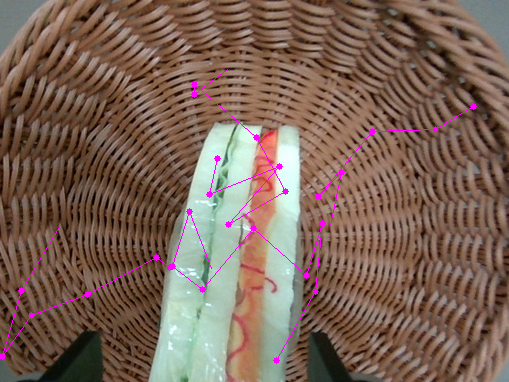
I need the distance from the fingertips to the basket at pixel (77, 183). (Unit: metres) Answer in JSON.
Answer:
{"estimate_m": 0.128}
